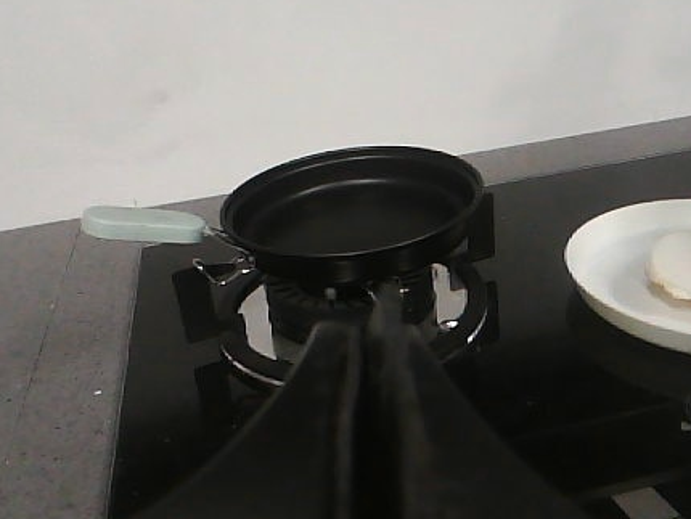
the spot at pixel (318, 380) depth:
10.0 centimeters
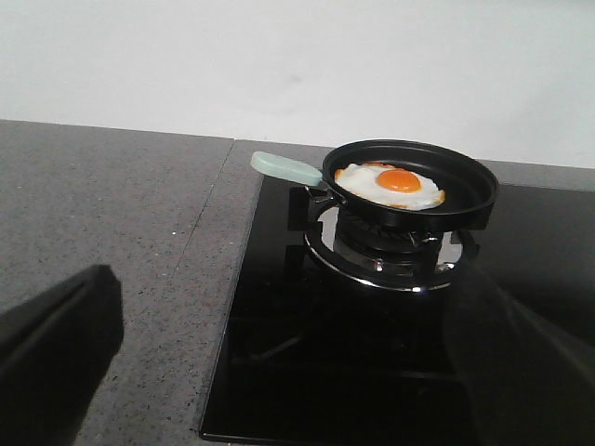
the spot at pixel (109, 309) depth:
9.0 centimeters
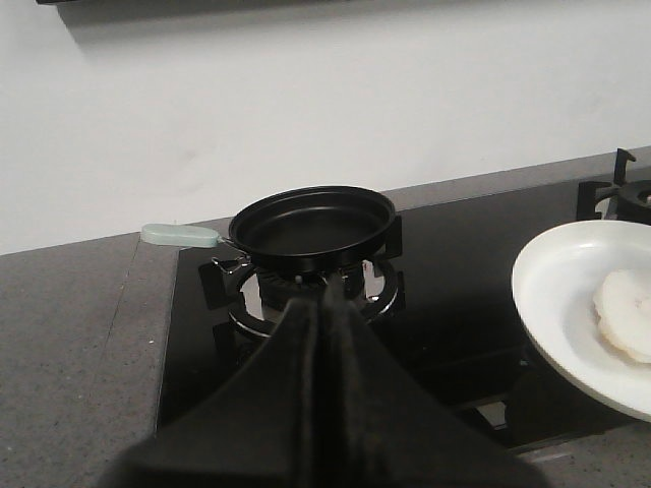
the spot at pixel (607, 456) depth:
31.7 centimeters
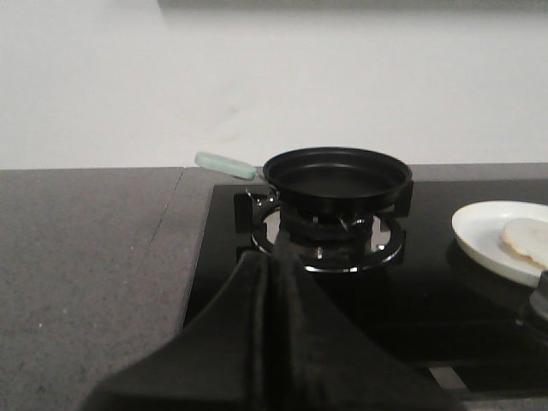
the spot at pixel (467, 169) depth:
74.7 centimeters
